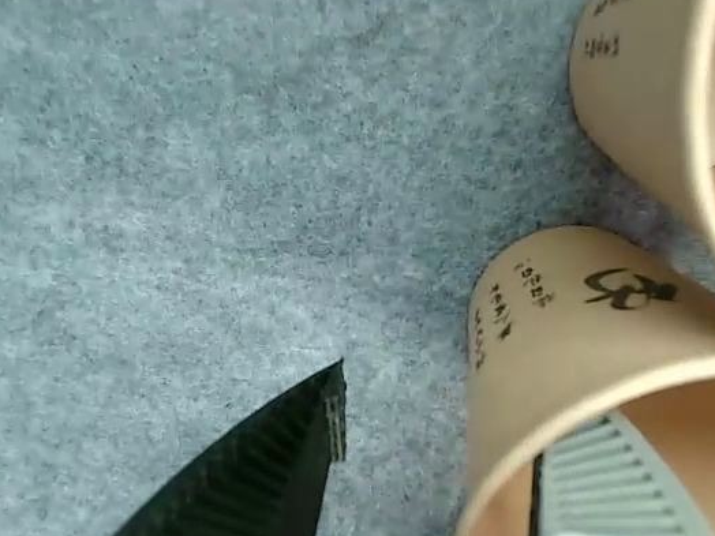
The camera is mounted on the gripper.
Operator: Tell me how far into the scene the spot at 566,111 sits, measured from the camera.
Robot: 148 mm
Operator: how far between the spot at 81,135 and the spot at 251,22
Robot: 53 mm
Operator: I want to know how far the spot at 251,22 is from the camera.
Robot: 146 mm
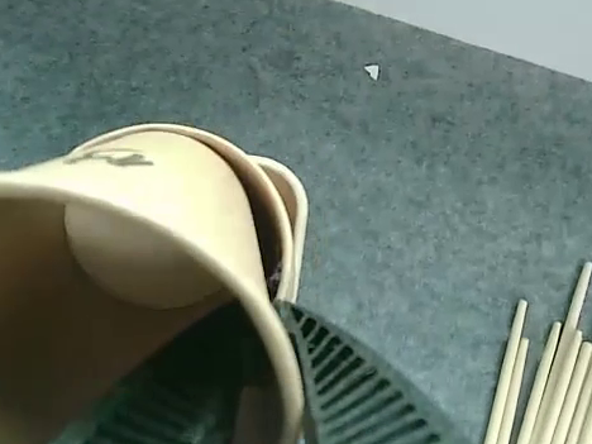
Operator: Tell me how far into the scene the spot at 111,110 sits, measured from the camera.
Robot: 356 mm
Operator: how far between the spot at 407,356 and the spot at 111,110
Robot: 230 mm
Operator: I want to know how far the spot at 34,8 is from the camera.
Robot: 385 mm
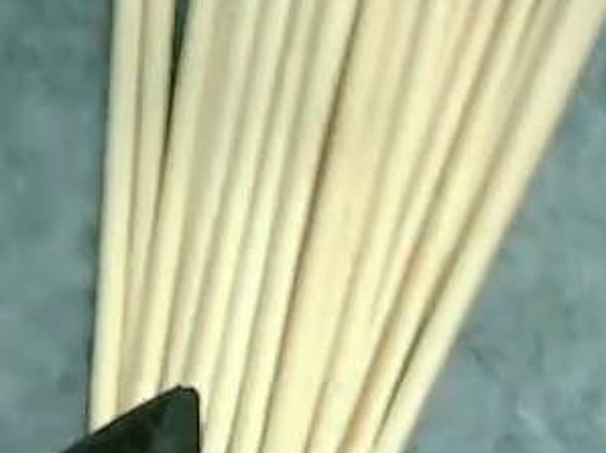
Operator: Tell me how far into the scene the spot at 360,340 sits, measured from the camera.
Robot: 186 mm
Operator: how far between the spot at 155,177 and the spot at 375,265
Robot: 48 mm
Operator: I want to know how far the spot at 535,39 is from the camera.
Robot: 192 mm
